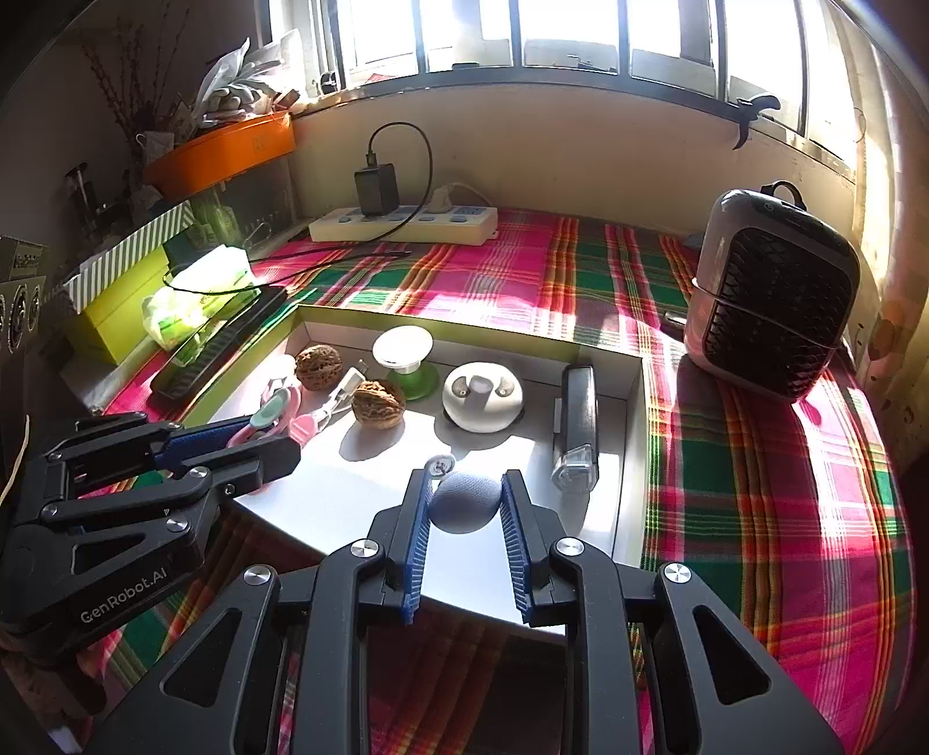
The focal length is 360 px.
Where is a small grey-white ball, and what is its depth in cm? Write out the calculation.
Position in the image: (465, 502)
Edge pixels: (432, 497), (496, 511)
Apparent size = sqrt((496 - 432)^2 + (511 - 497)^2) = 66 px
Real size ≈ 2.0 cm
Depth = focal length * real size / apparent size = 360 * 2.0 / 66 = 10.9 cm
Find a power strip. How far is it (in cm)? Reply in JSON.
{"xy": [469, 226], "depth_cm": 36.4}
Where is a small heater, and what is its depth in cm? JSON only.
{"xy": [749, 261], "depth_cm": 14.7}
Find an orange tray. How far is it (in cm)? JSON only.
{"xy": [218, 155], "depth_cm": 31.8}
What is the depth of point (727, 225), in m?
0.150
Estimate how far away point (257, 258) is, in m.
0.434
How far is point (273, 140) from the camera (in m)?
0.385
